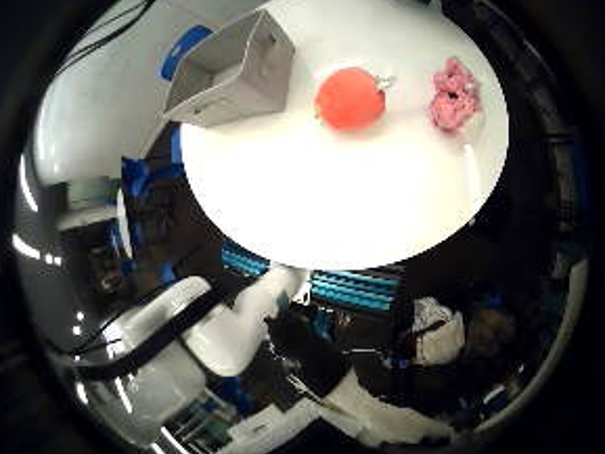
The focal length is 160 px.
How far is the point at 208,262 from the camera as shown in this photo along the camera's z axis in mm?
1870

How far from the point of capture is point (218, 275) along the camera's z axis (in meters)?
1.82

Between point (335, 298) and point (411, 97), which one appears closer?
point (411, 97)

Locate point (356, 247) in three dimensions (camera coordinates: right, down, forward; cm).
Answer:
(11.6, 4.5, 32.4)

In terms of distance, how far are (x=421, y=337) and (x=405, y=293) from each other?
32.9 cm

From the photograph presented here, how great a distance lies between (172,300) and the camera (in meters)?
0.19

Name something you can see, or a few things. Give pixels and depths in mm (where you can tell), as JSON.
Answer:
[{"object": "round white table", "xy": [359, 195], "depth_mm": 304}, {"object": "orange-red round toy", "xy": [350, 97], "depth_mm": 190}, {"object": "pink lumpy toy", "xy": [453, 95]}, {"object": "container", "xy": [233, 70]}]

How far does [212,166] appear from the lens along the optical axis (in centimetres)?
44.5

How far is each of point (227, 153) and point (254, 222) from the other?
0.752 feet

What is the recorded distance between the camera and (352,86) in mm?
179

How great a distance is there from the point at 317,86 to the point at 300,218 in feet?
1.04

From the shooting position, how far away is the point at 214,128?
0.42 metres

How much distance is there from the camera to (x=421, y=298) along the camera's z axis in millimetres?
875

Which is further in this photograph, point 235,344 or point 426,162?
point 426,162

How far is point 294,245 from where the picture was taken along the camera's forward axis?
1.255 ft

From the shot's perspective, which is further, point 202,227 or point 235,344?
point 202,227

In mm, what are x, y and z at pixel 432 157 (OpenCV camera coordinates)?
(251, -132, 230)

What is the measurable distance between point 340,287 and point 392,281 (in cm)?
14.4
